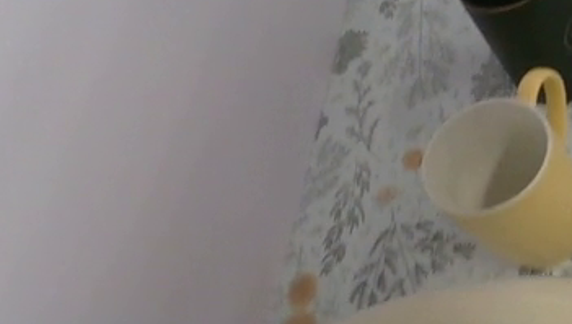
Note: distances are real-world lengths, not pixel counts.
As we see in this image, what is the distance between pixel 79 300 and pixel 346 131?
30.6 cm

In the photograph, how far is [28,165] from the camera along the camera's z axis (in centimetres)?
43.0

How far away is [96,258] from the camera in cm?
46.4

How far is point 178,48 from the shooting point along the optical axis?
1.802 ft

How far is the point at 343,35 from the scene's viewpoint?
74.0 centimetres

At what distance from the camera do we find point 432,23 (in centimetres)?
66.7

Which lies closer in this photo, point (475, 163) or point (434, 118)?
point (475, 163)

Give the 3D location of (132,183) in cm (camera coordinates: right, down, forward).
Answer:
(-10.9, 1.5, 49.7)

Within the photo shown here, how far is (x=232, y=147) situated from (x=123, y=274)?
6.11 inches

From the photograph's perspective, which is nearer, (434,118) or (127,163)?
(127,163)

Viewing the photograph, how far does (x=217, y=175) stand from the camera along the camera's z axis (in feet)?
1.87

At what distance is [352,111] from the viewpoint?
667 mm

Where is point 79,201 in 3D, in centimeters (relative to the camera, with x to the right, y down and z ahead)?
(-13.6, 2.6, 45.8)

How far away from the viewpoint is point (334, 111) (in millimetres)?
682

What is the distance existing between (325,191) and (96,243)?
233 millimetres

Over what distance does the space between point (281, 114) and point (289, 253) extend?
0.13 m

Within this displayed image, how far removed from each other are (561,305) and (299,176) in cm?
58.5

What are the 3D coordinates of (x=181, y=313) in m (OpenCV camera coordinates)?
(-0.077, 0.112, 0.519)

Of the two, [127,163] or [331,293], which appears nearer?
[127,163]

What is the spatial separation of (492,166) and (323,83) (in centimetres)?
26.9

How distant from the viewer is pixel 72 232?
0.45 m
